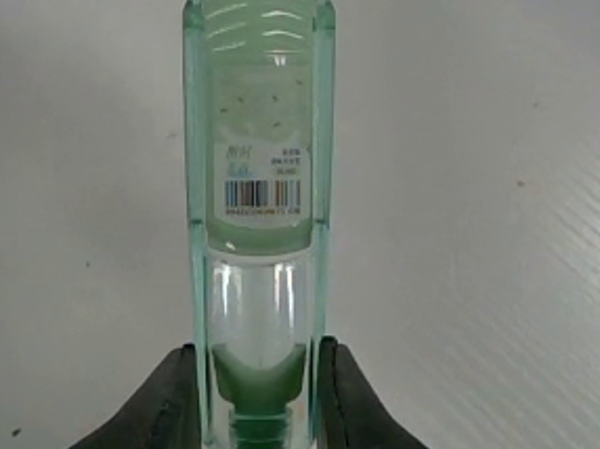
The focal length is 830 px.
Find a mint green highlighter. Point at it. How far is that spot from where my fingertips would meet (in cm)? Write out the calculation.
Where the fingertips would meet: at (262, 365), depth: about 14.9 cm
Mint green highlighter: at (256, 22), depth: about 14.0 cm
Ahead = object depth - fingertip depth = 14.0 - 14.9 = -0.9 cm
Right of the fingertips: about -0.1 cm
Down from the fingertips: about -5.9 cm
Distance = sqrt(ahead^2 + right^2 + down^2) = sqrt((-0.9)^2 + (-0.1)^2 + (-5.9)^2) = 6.0 cm
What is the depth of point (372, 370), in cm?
27.5
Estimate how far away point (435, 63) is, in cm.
28.4
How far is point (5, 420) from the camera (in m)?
0.292
